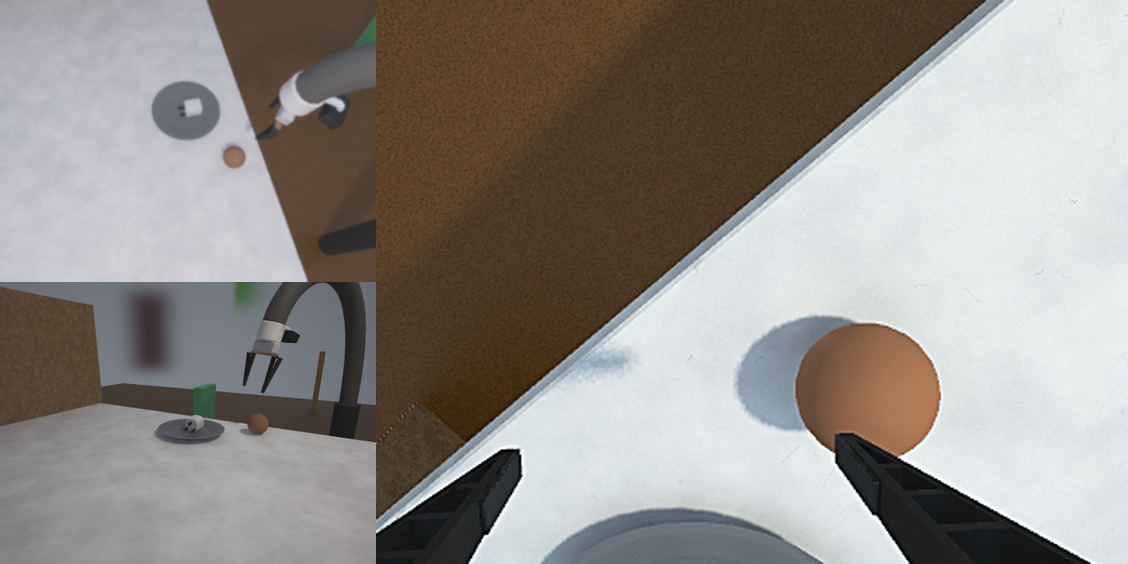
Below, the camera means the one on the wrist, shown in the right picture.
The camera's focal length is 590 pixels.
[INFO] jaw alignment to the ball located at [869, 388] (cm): right 7.1 and up 0.3
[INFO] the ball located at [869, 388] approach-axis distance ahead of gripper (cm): 5.7
